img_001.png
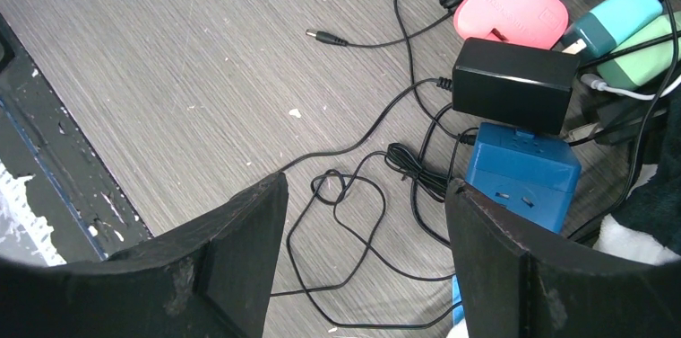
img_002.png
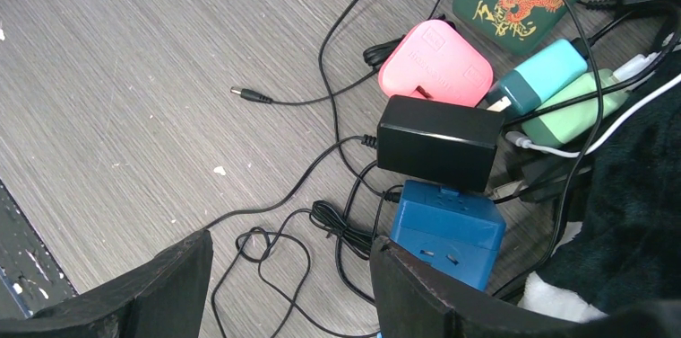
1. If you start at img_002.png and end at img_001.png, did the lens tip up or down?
Down.
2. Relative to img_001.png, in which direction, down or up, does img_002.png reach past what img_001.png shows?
Up.
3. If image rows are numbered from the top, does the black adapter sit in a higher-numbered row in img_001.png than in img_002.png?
No.
